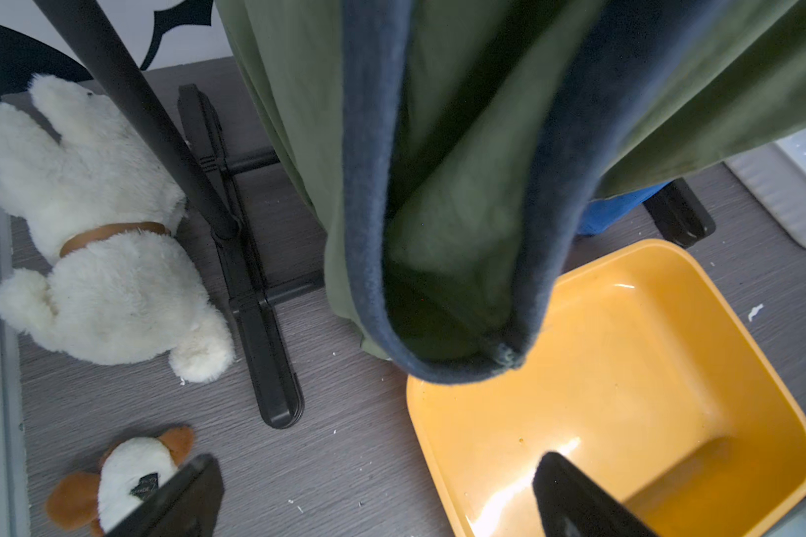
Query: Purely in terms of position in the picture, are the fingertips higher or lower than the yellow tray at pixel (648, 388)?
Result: Lower.
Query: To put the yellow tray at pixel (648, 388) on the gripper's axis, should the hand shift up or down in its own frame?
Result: Down.
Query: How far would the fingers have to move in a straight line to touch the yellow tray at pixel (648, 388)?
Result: 426 millimetres.
